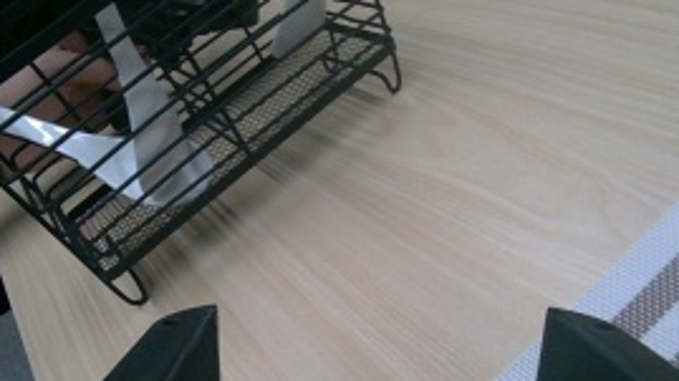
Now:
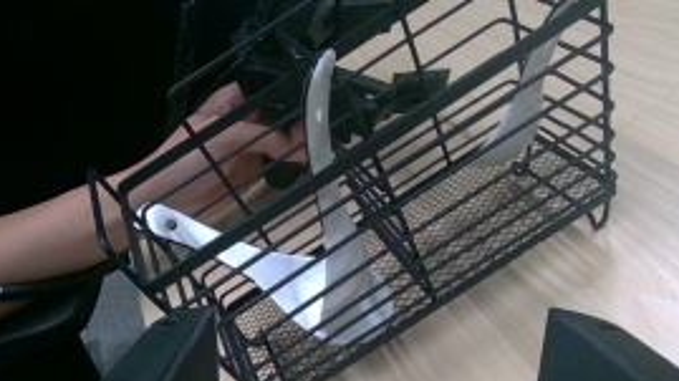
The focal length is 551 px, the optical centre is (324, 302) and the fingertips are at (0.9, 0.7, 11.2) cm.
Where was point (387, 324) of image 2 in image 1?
[206, 179]
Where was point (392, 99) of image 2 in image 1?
[204, 12]
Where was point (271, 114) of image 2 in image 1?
[91, 40]
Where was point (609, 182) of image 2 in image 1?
[387, 37]
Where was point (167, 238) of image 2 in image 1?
out of view
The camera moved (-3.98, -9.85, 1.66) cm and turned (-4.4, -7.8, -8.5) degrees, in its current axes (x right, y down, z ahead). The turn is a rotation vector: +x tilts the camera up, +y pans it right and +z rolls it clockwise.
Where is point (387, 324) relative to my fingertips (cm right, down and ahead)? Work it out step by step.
Match in image 1: (206, 179)
Lens distortion: small
With the camera's turn undone = (206, 179) rotated by (4.4, 7.8, 8.5) degrees = (303, 126)
Shift in y = 126 - 324 = -198 px
Pixels from centre = 126 - 302 = -176 px
Depth = (focal length × move down - pixels from centre × move ahead) / shift = (551 × (-9.85) - (-176) × 1.66) / (-198) = (-5427.35 - (-292.16)) / (-198) = -5135.19 / (-198) = 25.9 cm
Right of the camera = (x - centre x) × depth / focal length = (387 - 324) × 25.9 / 551 = 3.0 cm
Down from the camera = (y - centre y) × depth / focal length = (324 - 302) × 25.9 / 551 = 1.0 cm
Offset = (right, down, depth) - fingertips = (3.0, 1.0, 25.9) - (0.9, 0.7, 11.2) = (2.1, 0.3, 14.7) cm
Is that point where the fingertips would close? no
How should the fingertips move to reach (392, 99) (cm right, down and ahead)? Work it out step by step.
Match in image 1: (204, 12)
Lens distortion: small
With the camera's turn undone = (204, 12) rotated by (4.4, 7.8, 8.5) degrees = (325, -49)
Shift in y = -49 - 99 = -148 px
Pixels from centre = -49 - 302 = -351 px
Depth = (focal length × move down - pixels from centre × move ahead) / shift = (551 × (-9.85) - (-351) × 1.66) / (-148) = (-5427.35 - (-582.66)) / (-148) = -4844.69 / (-148) = 32.7 cm
Right of the camera = (x - centre x) × depth / focal length = (392 - 324) × 32.7 / 551 = 4.0 cm
Down from the camera = (y - centre y) × depth / focal length = (99 - 302) × 32.7 / 551 = -12.0 cm
Offset = (right, down, depth) - fingertips = (4.0, -12.0, 32.7) - (0.9, 0.7, 11.2) = (3.1, -12.7, 21.5) cm
Is that point where the fingertips would close? no
